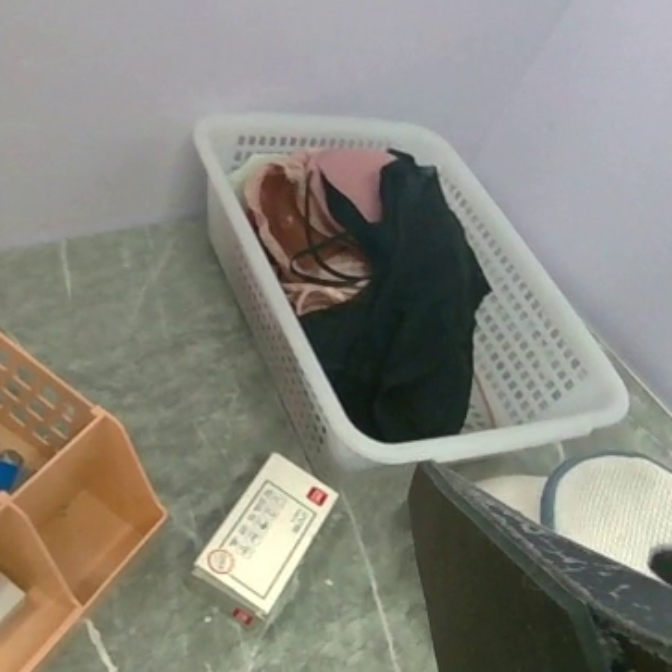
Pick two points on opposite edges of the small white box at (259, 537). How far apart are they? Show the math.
Actual size ≈ 5.5 cm
Opposite edges: (227, 516), (298, 563)
Size in the image = √((298 − 227)² + (563 − 516)²) = 85 px
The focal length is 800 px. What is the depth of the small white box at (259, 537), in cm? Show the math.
Distance from the camera = focal length × actual size / size in the image = 800 × 5.5 / 85 = 51.8 cm
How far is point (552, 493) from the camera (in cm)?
48.8
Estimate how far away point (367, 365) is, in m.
0.583
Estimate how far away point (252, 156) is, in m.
0.672
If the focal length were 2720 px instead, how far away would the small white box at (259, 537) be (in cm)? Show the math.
Distance from the camera = focal length × actual size / size in the image = 2720 × 5.5 / 85 = 176.0 cm
